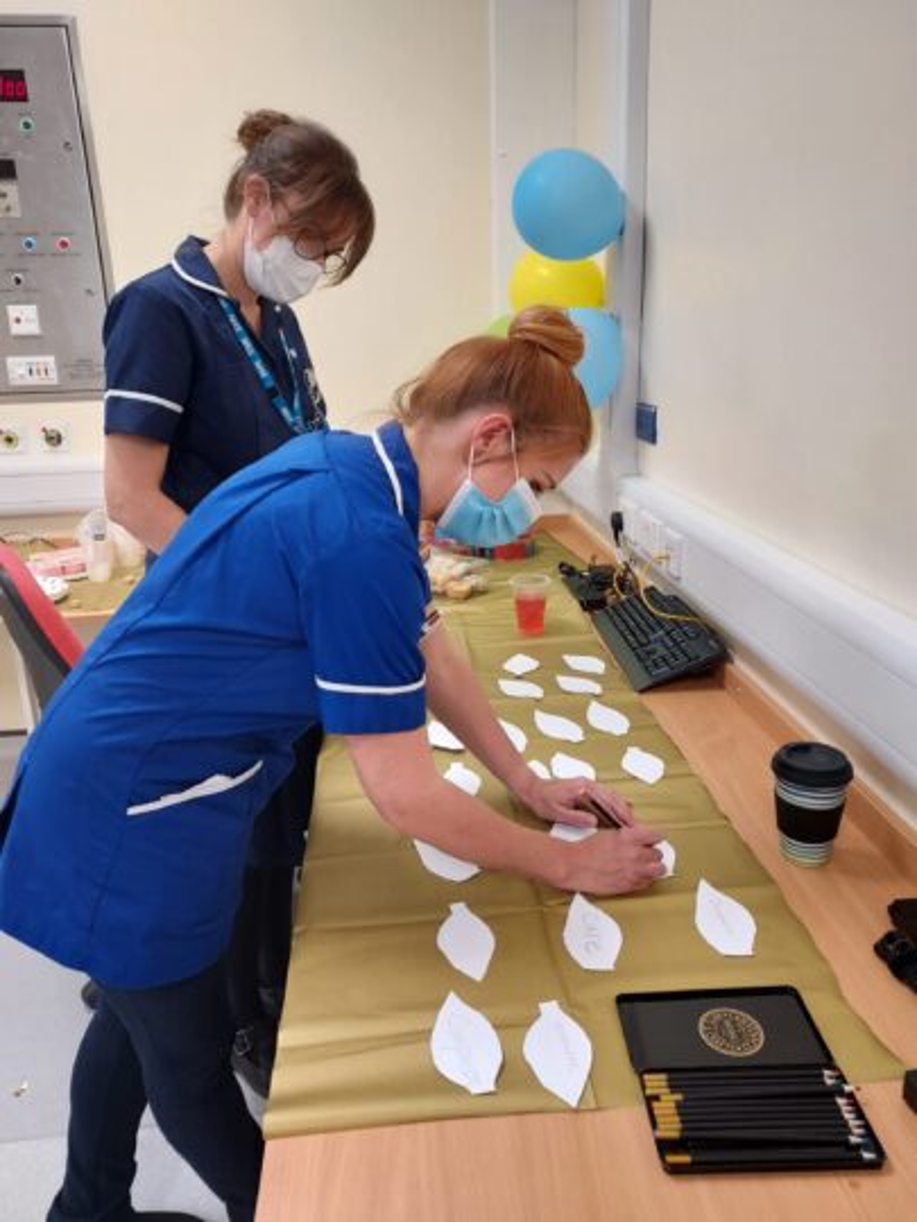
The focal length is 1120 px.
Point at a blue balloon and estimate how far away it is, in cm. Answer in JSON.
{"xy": [567, 204], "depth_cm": 218.6}
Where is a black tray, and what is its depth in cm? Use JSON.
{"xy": [732, 1051], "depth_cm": 104.0}
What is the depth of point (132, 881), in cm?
121.5
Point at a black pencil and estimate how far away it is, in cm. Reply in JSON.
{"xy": [773, 1157], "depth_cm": 94.9}
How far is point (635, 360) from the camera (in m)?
2.37
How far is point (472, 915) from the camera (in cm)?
122.1
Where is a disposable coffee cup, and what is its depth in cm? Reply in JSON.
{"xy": [809, 799], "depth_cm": 126.6}
